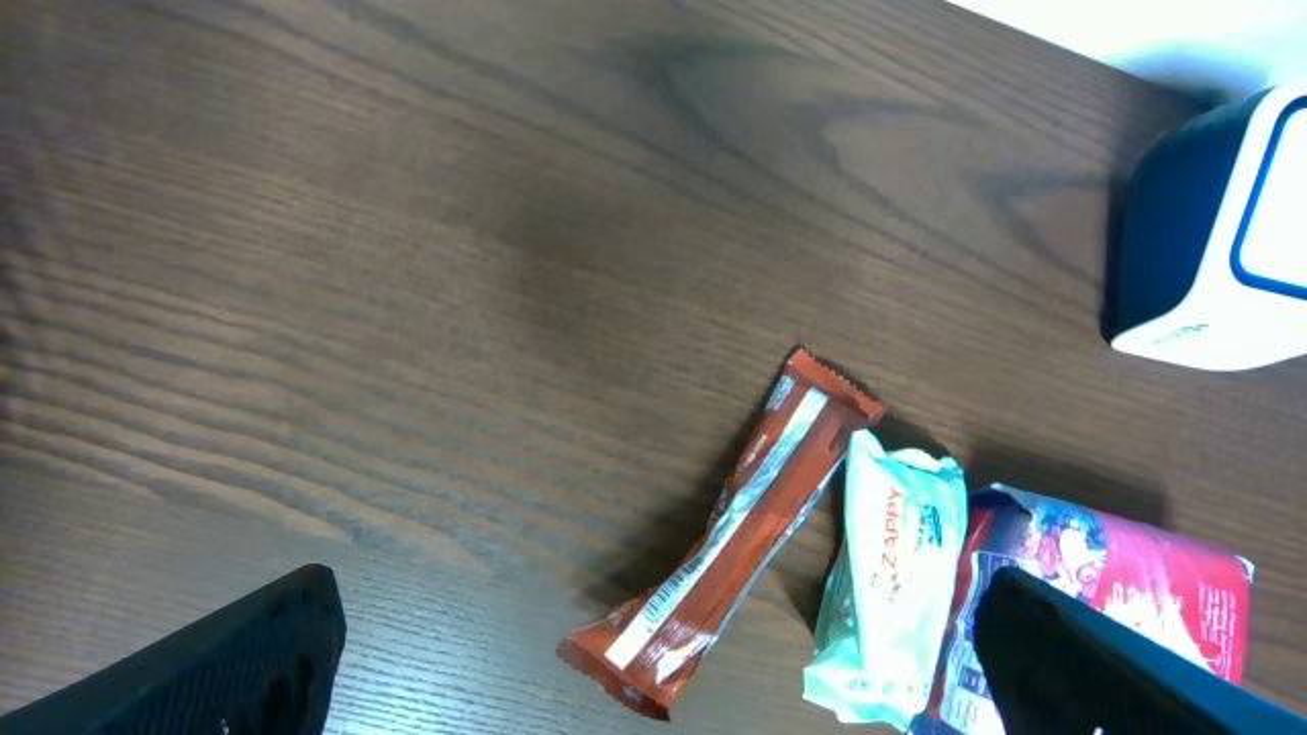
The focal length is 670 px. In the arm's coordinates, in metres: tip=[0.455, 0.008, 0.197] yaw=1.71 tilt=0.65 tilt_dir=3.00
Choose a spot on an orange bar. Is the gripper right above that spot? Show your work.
Orange bar: pixel (725, 540)
Going straight down, the gripper lands at: (557, 520)
Error right in the image ≈ 0.066 m
Error up in the image ≈ -0.006 m
Image right, in the arm's axes = (cos(yaw), sin(yaw)) = (cos(1.71), sin(1.71)) = (-0.139, 0.990)
Image up, in the arm's axes = (-sin(yaw), cos(yaw)) = (-0.990, -0.139)
Move = error right × image right + error up × image up = 0.066 × (-0.139, 0.990) + (-0.006) × (-0.990, -0.139) = (-0.003, 0.066) m
Target = tip + move = (0.455, 0.008) + (-0.003, 0.066) = (0.452, 0.074) m
Length of the move = √((-0.003)² + 0.066²) = 0.066 m
Lined up (within 0.02 m)? 0.066 ≥ 0.02, so no
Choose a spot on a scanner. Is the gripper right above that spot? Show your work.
Scanner: pixel (1216, 246)
Going straight down, the gripper lands at: (557, 520)
Error right in the image ≈ 0.286 m
Error up in the image ≈ 0.125 m
Image right, in the arm's axes = (cos(yaw), sin(yaw)) = (cos(1.71), sin(1.71)) = (-0.139, 0.990)
Image up, in the arm's axes = (-sin(yaw), cos(yaw)) = (-0.990, -0.139)
Move = error right × image right + error up × image up = 0.286 × (-0.139, 0.990) + 0.125 × (-0.990, -0.139) = (-0.164, 0.266) m
Target = tip + move = (0.455, 0.008) + (-0.164, 0.266) = (0.291, 0.274) m
Length of the move = √((-0.164)² + 0.266²) = 0.312 m
Lined up (within 0.02 m)? 0.312 ≥ 0.02, so no
